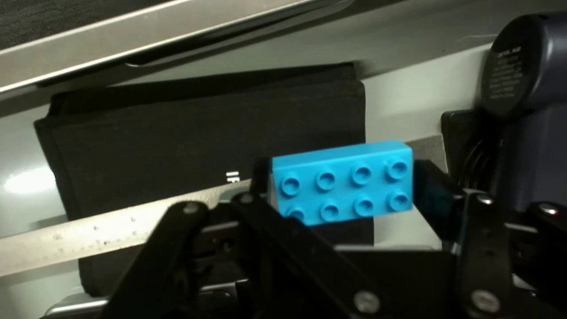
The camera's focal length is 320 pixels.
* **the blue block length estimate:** 6.8 cm
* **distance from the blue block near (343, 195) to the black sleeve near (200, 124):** 11.4 cm
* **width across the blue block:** 3.7 cm
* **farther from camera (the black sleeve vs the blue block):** the black sleeve
